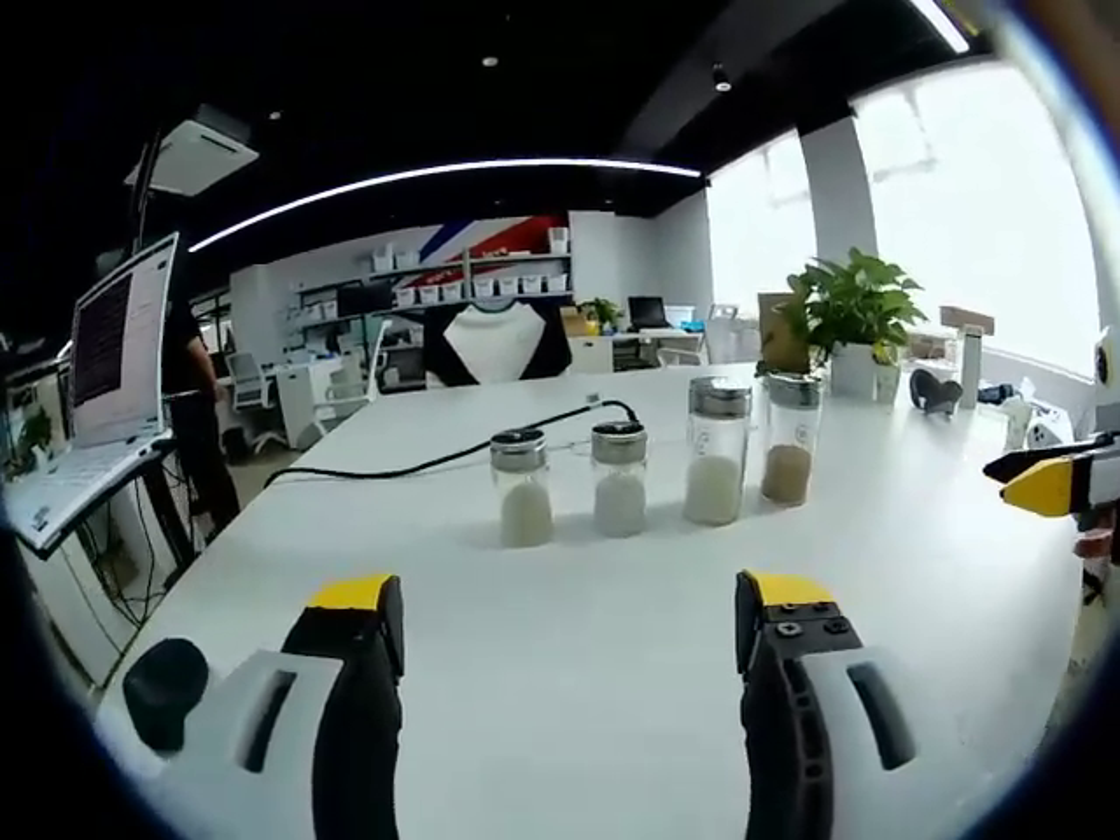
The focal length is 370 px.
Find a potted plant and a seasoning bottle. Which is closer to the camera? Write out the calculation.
Potted plant: pixel (853, 307), depth ≈ 62.8 cm
Seasoning bottle: pixel (616, 441), depth ≈ 27.6 cm
Compare the depths: 27.6 < 62.8
Closer: seasoning bottle
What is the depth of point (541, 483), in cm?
28.3
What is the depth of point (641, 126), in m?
2.642
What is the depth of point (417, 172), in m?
2.789
